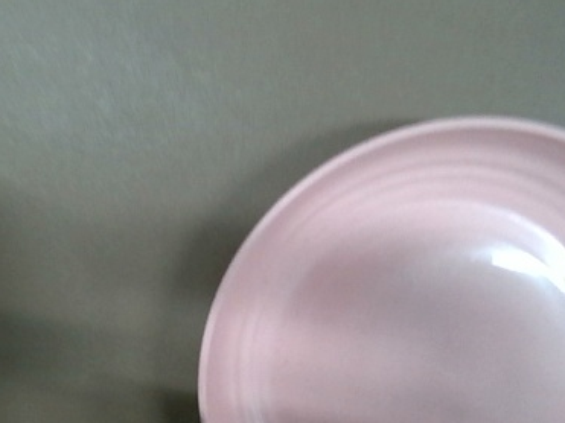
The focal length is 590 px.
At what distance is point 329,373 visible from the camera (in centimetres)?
23.9

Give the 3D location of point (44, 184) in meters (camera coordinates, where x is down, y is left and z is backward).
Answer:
(-0.011, 0.095, -0.230)

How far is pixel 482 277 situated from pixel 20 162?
190 mm

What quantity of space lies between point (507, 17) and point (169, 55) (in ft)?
0.426

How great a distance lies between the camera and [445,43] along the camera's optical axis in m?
0.241

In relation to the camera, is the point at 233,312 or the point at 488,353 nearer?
the point at 233,312

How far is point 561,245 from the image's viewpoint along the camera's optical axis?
0.246 metres

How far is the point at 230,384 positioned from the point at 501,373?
114 millimetres

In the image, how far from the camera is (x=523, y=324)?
0.249 metres

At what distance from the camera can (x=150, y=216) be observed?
0.235 m

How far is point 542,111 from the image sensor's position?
0.808ft

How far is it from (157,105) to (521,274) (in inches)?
6.30

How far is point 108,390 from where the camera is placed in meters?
0.237

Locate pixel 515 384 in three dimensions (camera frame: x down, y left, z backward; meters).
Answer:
(0.073, -0.097, -0.251)

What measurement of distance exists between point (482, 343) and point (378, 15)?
0.136m

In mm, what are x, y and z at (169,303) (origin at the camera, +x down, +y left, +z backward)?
(38, 46, -238)

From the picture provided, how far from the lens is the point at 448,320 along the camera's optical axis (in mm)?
243

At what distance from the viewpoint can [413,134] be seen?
0.221 metres

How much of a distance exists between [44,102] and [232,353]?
12.3 centimetres
